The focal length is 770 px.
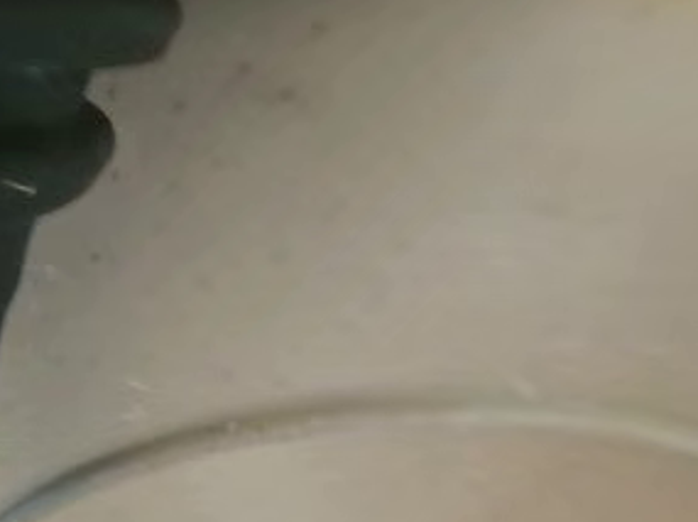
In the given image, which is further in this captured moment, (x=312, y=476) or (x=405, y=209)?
(x=312, y=476)

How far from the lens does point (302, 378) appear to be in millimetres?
112

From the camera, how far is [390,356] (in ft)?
0.358

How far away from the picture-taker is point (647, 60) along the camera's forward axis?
0.090 metres

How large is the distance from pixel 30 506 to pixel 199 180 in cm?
8.1

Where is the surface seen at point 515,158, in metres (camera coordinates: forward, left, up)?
(0.094, -0.019, 0.012)

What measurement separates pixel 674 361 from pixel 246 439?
6.4 centimetres

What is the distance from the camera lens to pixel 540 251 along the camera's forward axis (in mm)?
100

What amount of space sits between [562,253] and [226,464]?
0.219 feet

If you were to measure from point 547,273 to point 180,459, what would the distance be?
66mm

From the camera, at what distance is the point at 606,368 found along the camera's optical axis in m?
0.112

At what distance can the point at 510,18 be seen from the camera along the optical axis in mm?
88

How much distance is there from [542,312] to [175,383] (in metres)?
0.053

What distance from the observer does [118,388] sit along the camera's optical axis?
112mm

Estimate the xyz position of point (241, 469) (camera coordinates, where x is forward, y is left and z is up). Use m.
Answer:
(0.132, 0.019, -0.036)

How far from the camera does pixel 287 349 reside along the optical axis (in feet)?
0.353

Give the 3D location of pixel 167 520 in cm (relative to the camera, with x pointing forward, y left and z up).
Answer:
(14.1, 3.4, -4.9)

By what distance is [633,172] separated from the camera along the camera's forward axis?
96 millimetres

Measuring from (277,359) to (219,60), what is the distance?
44 mm

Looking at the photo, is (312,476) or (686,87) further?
(312,476)
